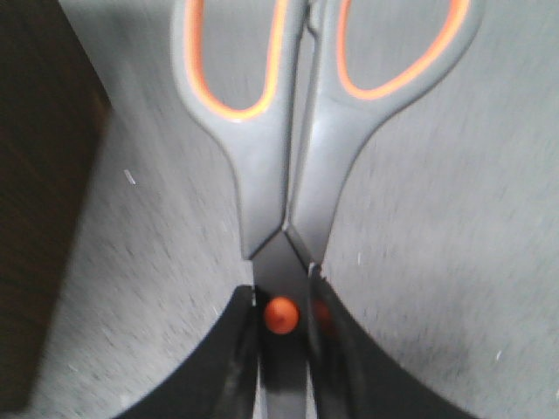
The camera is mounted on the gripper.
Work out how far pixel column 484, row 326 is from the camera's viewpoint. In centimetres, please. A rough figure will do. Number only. 33
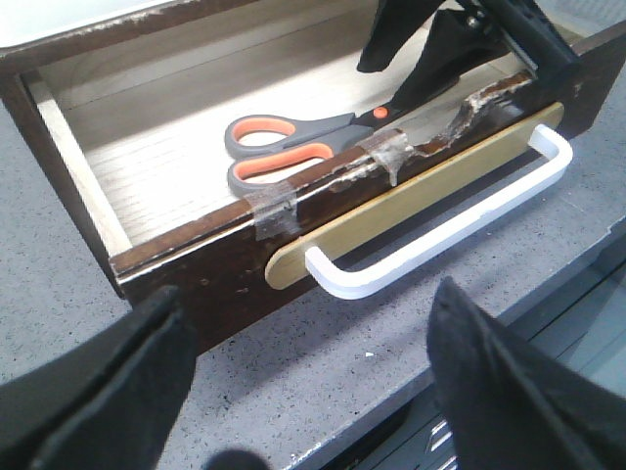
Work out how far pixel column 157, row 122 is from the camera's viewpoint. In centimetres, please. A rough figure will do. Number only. 36
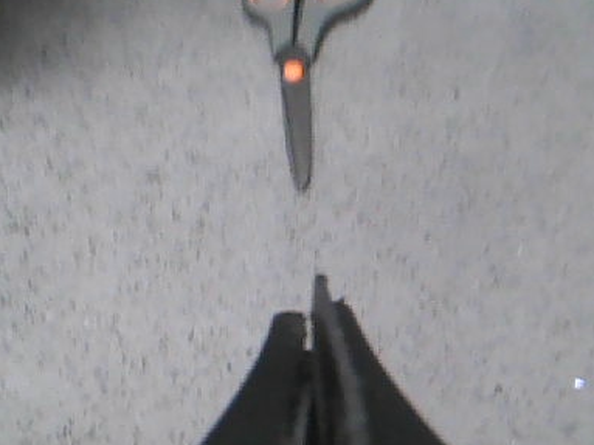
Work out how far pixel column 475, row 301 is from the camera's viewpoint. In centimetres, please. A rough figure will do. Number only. 32
